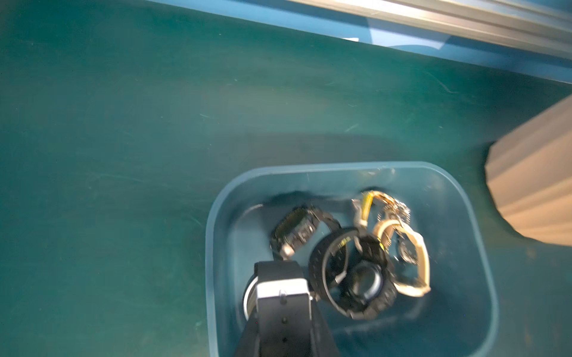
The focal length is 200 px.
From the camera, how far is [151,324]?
0.18 metres

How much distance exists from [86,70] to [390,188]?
0.34 m

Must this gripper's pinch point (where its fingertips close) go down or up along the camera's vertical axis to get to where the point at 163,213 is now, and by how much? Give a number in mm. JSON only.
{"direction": "up", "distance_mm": 26}

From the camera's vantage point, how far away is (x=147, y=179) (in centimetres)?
20.0

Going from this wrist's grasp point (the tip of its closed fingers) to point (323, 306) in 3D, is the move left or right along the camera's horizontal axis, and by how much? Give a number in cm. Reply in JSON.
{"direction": "right", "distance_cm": 4.0}

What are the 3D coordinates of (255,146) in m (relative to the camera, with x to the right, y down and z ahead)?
(-0.032, -0.043, 0.229)

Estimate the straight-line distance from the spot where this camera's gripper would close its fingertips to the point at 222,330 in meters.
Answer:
0.09

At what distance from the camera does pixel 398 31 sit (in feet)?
0.94

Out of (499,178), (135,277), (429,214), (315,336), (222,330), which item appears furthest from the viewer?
(499,178)

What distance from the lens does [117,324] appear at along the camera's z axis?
0.17m

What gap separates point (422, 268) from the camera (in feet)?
0.66

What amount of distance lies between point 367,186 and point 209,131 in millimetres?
182

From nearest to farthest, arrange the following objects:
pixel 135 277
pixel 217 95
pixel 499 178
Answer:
pixel 135 277 → pixel 217 95 → pixel 499 178

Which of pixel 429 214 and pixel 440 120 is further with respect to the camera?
pixel 440 120

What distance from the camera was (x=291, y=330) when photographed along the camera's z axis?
0.258 feet

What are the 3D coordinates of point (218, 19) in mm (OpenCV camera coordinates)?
(-83, -201, 255)

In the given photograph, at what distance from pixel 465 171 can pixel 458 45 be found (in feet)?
0.60

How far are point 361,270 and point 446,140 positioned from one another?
0.23 m

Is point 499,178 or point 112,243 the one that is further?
point 499,178

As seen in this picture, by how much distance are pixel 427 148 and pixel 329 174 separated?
186 mm

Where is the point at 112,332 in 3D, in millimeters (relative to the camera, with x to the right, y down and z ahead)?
(-147, 117, 171)

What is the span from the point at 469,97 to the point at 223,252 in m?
0.41

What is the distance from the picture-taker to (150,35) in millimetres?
233

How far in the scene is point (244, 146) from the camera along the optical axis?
22.7 cm

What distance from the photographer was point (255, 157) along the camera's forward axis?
0.23 metres

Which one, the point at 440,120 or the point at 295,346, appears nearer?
the point at 295,346

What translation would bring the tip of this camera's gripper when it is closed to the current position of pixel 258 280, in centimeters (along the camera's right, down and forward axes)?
(-1.0, -1.5, -1.4)
